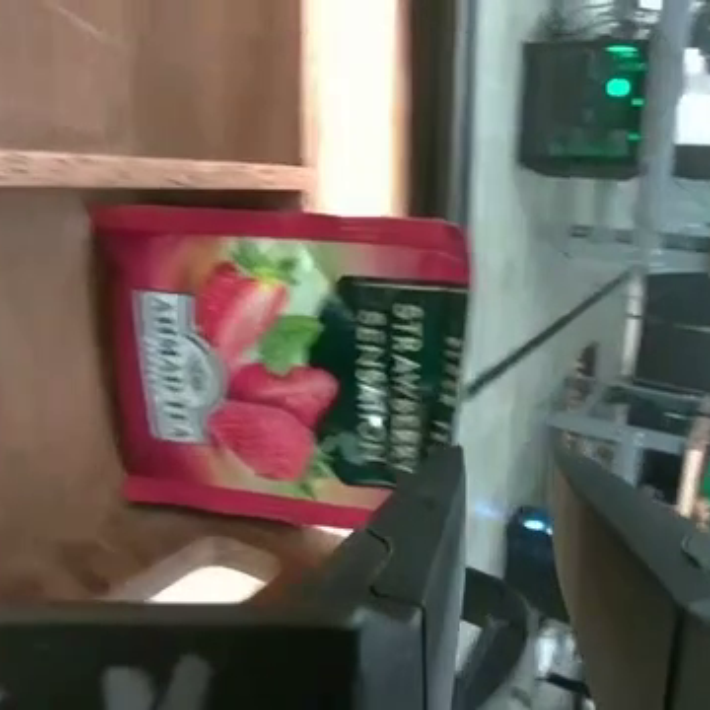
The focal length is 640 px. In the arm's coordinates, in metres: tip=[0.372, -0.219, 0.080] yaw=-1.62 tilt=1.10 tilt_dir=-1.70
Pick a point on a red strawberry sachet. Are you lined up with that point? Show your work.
Red strawberry sachet: pixel (288, 314)
Going straight down, the gripper lands at: (335, 418)
Offset right in the image ≈ 0.001 m
Offset up in the image ≈ 0.019 m
Image right, in the arm's axes = (cos(yaw), sin(yaw)) = (cos(-1.62), sin(-1.62)) = (-0.049, -0.999)
Image up, in the arm's axes = (-sin(yaw), cos(yaw)) = (0.999, -0.049)
Move = offset right × image right + offset up × image up = 0.001 × (-0.049, -0.999) + 0.019 × (0.999, -0.049) = (0.019, -0.002) m
New position = tip + move = (0.372, -0.219) + (0.019, -0.002) = (0.391, -0.221) m
Length of the move = √(0.019² + (-0.002)²) = 0.019 m
Lined up (within 0.02 m)? 0.019 < 0.02, so yes
